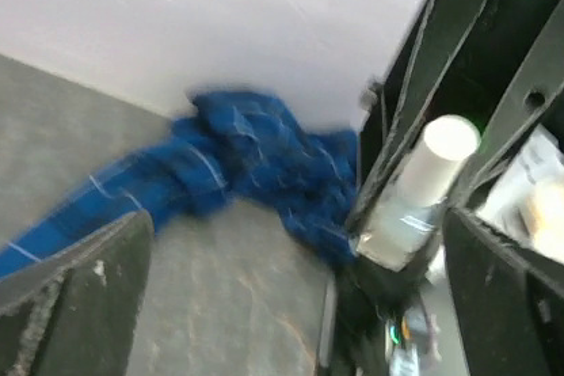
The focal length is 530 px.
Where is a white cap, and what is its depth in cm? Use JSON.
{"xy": [448, 143], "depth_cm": 16.4}
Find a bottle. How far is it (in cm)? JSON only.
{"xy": [399, 227], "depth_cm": 18.9}
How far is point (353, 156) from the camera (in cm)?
81.8
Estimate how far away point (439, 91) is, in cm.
24.2
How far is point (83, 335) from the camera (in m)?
0.103
